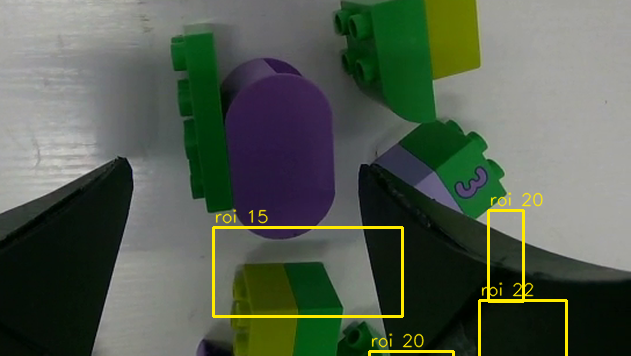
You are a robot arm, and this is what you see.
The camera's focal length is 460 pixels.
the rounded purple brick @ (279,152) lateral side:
Right.
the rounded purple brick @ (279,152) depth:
0.159 meters.
